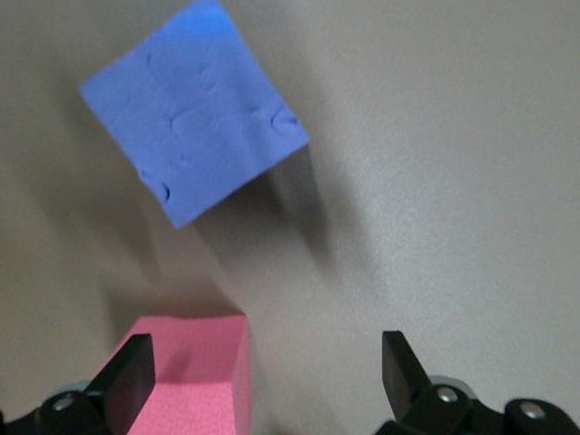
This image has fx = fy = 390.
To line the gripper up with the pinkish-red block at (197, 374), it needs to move 1.2 inches left.
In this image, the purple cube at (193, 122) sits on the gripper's left.
